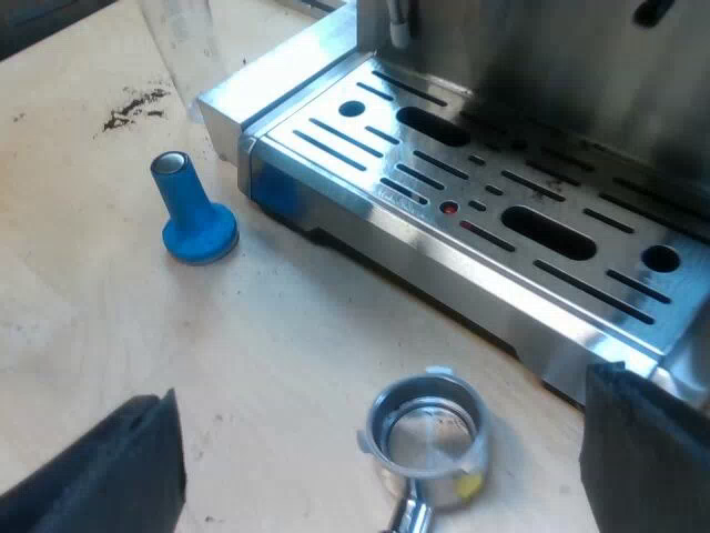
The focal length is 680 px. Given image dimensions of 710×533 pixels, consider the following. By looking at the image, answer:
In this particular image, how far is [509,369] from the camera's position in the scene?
38.7 centimetres

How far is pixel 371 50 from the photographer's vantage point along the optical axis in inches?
19.67

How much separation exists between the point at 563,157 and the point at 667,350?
0.14m

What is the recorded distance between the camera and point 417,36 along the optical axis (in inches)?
18.08

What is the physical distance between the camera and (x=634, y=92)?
376mm

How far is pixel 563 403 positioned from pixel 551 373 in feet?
0.09

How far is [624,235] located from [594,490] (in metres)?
0.28

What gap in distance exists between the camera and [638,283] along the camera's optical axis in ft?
1.13

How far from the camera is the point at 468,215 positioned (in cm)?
38.5

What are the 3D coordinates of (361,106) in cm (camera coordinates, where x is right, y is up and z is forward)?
(-0.3, 11.7, 46.0)

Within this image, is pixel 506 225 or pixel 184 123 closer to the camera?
pixel 506 225

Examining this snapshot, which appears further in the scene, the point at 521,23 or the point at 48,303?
the point at 48,303

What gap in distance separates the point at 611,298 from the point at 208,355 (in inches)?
9.17

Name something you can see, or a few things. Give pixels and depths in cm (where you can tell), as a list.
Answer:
- blue tamper (195, 213): 44.1 cm
- clear measuring glass (183, 31)
- metal holder (428, 431): 35.3 cm

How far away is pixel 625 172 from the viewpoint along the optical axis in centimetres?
39.5

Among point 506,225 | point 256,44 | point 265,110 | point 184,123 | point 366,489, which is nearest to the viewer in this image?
point 366,489

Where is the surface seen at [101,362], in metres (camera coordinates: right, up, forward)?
(-0.161, -0.051, 0.416)

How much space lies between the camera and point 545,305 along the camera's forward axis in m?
0.34
